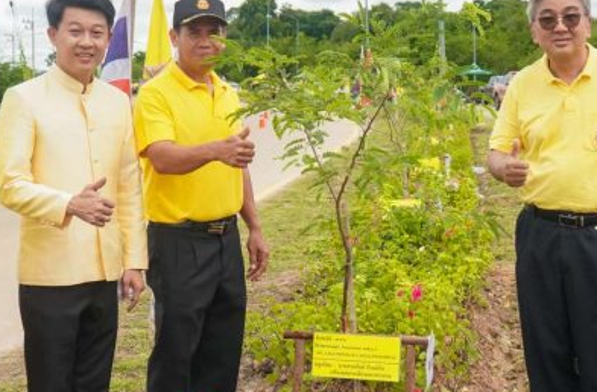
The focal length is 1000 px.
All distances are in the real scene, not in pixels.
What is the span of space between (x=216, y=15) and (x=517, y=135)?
4.45 ft

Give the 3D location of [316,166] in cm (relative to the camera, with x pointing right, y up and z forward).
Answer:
(8, 12, 412)

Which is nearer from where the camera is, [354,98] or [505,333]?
[354,98]

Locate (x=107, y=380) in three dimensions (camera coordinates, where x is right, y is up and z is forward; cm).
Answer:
(-74, -72, 407)

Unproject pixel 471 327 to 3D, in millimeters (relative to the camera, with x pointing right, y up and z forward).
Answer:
(1090, -825, 6262)

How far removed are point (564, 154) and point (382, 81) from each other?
0.82 metres

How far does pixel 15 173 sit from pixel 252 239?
140cm

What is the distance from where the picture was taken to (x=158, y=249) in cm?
412

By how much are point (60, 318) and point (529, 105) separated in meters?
2.03

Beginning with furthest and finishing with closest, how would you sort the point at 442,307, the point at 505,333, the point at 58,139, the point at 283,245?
1. the point at 283,245
2. the point at 505,333
3. the point at 442,307
4. the point at 58,139

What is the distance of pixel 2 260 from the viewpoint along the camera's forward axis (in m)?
10.3

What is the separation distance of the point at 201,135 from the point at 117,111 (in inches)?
14.0

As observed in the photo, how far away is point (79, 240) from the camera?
3802mm

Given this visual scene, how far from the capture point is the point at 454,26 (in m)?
3.79

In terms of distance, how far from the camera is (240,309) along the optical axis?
434cm

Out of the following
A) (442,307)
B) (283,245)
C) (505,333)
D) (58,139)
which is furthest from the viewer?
(283,245)

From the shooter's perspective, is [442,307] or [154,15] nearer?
[442,307]

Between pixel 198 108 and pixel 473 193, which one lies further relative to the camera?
pixel 473 193

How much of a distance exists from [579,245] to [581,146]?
0.40m

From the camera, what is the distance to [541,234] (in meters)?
4.05

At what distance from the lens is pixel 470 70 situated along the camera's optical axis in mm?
3980

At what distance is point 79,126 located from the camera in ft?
12.7

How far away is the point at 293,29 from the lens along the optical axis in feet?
14.7
